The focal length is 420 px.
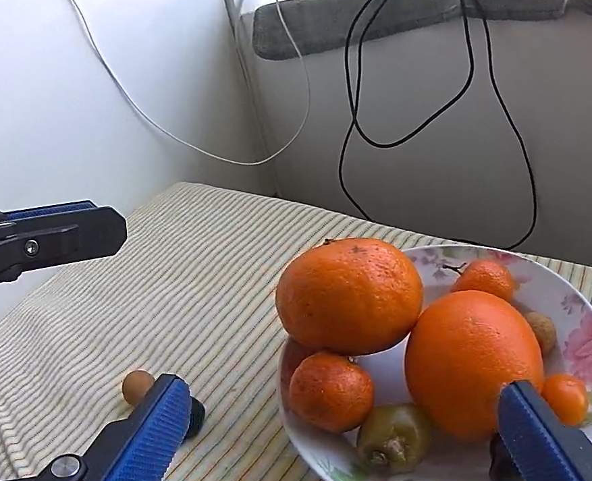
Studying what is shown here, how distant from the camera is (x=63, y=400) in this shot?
10.59 inches

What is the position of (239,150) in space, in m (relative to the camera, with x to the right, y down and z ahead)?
(-0.091, -0.142, 0.647)

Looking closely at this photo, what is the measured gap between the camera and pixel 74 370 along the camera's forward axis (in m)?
0.294

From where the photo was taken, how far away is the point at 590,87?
318mm

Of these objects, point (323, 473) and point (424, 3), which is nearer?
point (323, 473)

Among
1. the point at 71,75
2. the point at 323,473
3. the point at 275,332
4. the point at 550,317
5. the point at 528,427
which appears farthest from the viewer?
the point at 71,75

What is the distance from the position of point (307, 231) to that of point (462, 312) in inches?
8.37

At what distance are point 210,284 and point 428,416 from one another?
22.9cm

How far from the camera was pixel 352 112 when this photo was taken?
52.1 centimetres

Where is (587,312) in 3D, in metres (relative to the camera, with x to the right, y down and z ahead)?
(0.158, 0.038, 0.184)

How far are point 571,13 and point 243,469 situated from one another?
1.512ft

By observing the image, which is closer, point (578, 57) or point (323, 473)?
point (323, 473)

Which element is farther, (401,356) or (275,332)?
(275,332)

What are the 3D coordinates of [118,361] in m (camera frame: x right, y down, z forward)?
(-0.141, 0.092, 0.295)

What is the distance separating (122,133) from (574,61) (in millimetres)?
523

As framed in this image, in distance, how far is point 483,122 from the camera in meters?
0.420

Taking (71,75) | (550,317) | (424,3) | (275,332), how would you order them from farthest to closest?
1. (71,75)
2. (424,3)
3. (275,332)
4. (550,317)

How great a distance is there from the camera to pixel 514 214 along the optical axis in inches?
18.04

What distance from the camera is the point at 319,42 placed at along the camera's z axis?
19.31 inches

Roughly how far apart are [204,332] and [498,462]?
22.1 centimetres

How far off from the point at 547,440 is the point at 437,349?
96 mm

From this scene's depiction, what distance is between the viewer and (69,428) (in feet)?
0.803

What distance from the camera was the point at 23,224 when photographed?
123 millimetres
